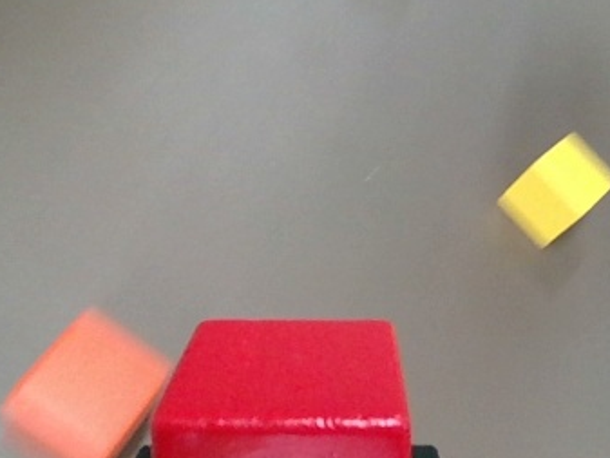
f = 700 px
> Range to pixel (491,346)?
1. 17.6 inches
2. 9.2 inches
1. 17.6 inches
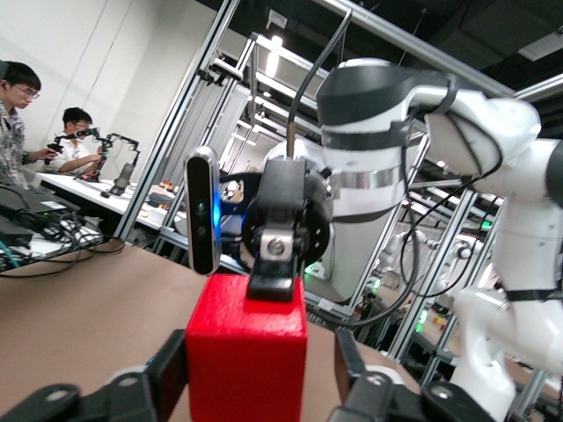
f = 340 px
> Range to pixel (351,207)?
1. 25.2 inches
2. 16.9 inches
2. 16.9 inches
